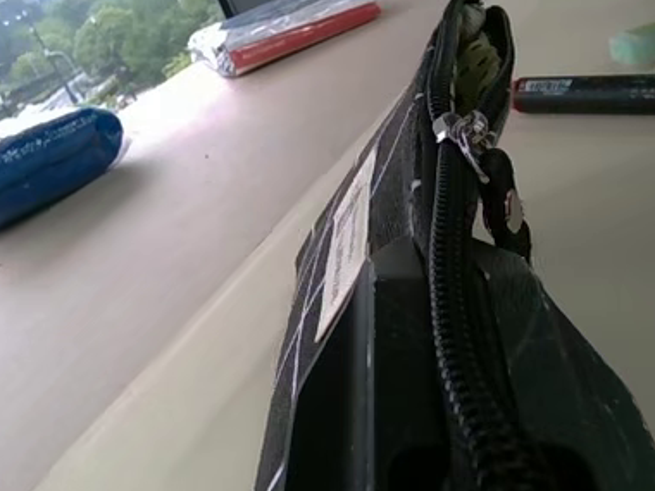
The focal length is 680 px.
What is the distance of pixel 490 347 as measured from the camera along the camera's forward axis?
2.65 inches

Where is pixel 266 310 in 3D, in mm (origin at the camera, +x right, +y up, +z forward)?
(-24, -26, 274)

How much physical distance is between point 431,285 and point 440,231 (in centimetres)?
1.2

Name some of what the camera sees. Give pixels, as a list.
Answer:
- pull strap (493, 185)

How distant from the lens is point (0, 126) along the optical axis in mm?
519

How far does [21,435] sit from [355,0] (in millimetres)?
529

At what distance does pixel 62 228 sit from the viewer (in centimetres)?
46.1

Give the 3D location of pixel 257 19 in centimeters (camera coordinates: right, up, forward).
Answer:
(-6.9, 22.7, 68.3)

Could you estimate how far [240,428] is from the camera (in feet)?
0.720

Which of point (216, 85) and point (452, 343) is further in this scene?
point (216, 85)

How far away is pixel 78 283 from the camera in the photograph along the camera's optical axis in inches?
14.58

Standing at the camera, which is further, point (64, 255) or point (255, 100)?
point (255, 100)

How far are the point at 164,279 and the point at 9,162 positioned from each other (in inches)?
8.59

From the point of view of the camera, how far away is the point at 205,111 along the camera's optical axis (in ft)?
1.906

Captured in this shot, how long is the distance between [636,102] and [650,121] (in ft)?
0.033

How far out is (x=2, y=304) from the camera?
1.260ft

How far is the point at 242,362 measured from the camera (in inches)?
9.82

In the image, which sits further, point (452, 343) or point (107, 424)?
point (107, 424)
